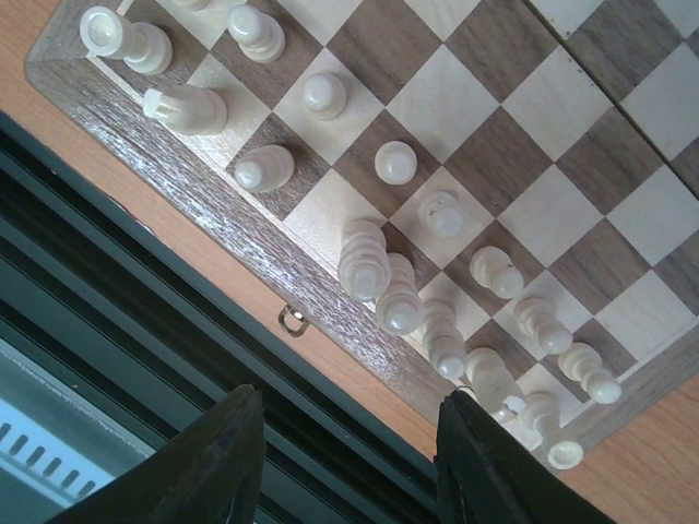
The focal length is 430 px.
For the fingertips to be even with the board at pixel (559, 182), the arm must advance 0.09 m.
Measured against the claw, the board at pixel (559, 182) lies right.
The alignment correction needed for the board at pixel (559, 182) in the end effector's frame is 0.08 m right and 0.03 m up.
